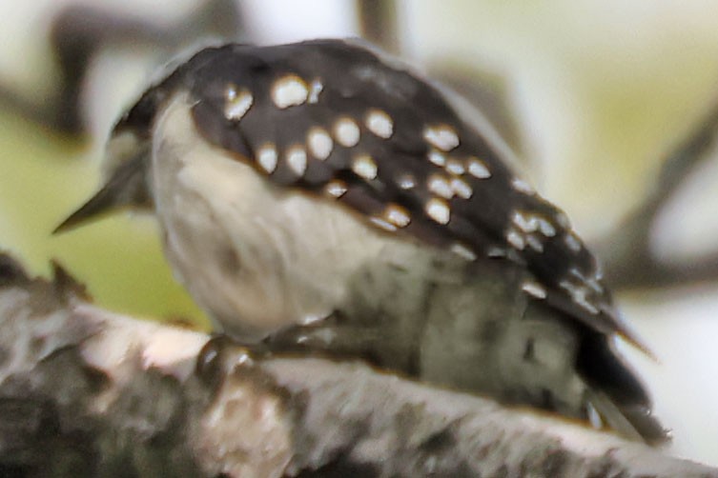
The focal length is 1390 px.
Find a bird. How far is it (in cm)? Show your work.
Location: (371, 225)
Edges: (137, 101), (666, 434)
Apparent size = sqrt((666 - 137)^2 + (434 - 101)^2) = 625 px
Physical size ≈ 13.5 cm
Depth = focal length * physical size / apparent size = 1390 * 13.5 / 625 = 30.0 cm
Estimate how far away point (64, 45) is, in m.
0.375
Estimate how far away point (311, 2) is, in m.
0.375
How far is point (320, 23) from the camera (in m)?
0.369
